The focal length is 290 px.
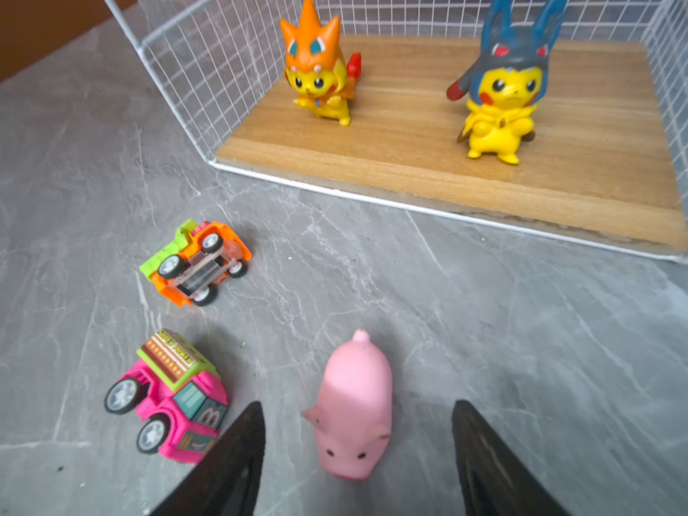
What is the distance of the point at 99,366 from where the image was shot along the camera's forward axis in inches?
6.54

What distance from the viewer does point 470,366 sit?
0.132m

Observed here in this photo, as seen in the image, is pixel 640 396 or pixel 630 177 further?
pixel 630 177

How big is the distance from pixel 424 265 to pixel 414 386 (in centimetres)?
6.0

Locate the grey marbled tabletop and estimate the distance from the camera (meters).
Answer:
(535, 357), 0.129 meters

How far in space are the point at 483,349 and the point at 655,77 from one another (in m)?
0.223

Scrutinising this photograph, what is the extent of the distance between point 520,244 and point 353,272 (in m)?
0.095

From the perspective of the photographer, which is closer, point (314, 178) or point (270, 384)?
point (270, 384)

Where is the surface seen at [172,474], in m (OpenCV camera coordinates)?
(-0.074, 0.089, 0.133)

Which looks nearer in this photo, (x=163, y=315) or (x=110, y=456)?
(x=110, y=456)

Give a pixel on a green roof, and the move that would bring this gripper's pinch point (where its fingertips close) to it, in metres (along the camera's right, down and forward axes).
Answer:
[176,358], offset (-0.077, -0.006, 0.037)

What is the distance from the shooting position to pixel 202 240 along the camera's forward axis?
16.5 centimetres

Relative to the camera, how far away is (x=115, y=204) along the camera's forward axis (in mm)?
236

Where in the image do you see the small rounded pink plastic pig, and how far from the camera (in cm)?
[354, 388], 10.9 cm

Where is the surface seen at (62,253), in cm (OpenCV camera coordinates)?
(-20.1, -0.3, 21.7)

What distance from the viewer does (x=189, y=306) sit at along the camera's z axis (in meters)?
0.175

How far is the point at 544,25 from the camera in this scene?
12.9cm

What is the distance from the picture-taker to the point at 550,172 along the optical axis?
0.162 meters

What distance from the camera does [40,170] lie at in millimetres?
279

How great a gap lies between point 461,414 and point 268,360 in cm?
9.8
